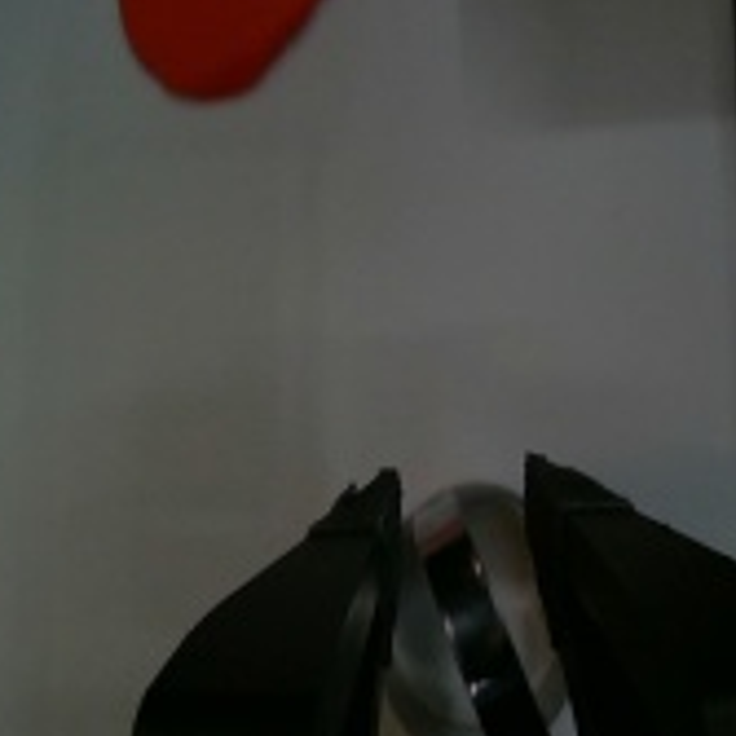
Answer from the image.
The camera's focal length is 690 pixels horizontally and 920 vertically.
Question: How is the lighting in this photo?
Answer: The photo is dim and rather dark.

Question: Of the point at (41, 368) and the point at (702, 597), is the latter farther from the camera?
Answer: No.

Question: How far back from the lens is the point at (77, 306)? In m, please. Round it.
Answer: 0.24 m.

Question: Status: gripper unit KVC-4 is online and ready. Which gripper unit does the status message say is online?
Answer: The status message says gripper unit KVC-4 is online.

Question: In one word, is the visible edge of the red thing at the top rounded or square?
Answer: Rounded

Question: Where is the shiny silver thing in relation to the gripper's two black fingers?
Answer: Between the two fingers

